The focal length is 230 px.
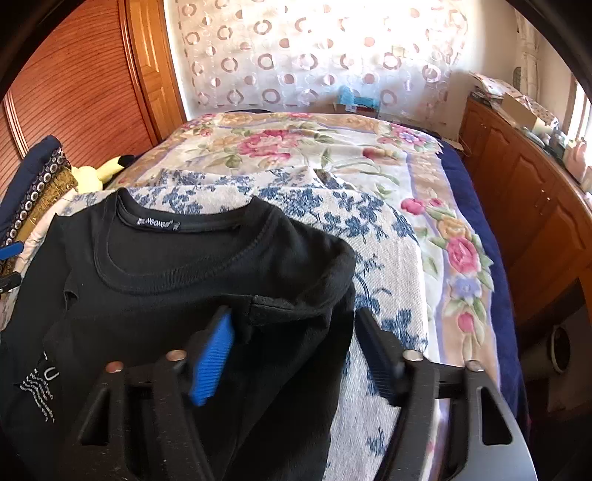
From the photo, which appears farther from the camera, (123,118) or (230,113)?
(230,113)

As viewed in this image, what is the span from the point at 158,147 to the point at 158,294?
104.8 cm

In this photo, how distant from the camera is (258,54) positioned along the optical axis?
48.25 inches

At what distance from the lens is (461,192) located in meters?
0.612

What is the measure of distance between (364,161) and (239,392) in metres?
0.763

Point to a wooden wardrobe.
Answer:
(73, 85)

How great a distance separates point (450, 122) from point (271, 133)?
4.503 feet

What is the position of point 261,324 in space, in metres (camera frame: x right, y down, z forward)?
(-0.017, 0.035, 0.103)

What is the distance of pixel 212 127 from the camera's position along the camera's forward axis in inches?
38.20

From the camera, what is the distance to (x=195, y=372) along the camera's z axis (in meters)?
0.065

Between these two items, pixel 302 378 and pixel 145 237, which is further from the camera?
pixel 145 237

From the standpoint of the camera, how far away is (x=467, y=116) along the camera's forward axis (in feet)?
3.626

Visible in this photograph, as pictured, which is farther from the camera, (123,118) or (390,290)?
(123,118)

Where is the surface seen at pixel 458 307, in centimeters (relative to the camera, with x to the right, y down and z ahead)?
(32.7, 11.7, 37.6)

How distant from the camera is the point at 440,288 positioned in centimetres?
40.8

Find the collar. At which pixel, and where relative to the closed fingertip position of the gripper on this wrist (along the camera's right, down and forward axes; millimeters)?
(177,229), offset (-94, -52, 31)

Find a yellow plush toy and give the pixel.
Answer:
(99, 170)

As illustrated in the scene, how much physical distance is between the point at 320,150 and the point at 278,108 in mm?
1143

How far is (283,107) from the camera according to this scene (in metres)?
1.562

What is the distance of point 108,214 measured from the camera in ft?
0.602
